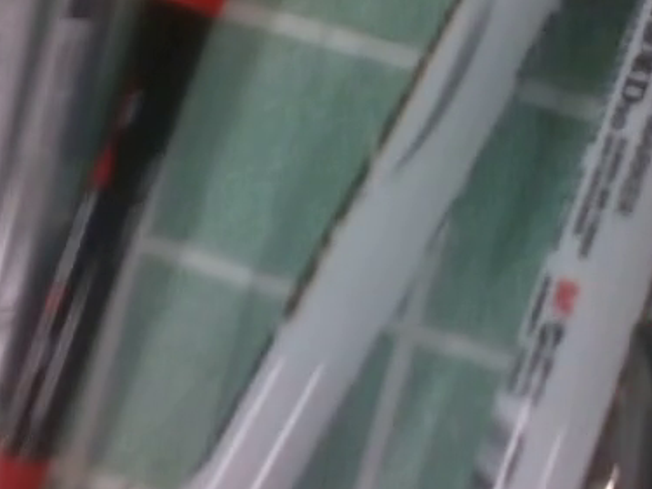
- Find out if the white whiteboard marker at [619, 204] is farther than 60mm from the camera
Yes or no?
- Yes.
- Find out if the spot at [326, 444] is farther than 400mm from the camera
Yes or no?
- No.
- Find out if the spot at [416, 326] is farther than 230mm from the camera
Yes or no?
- No.
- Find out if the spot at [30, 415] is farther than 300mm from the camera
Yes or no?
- No.
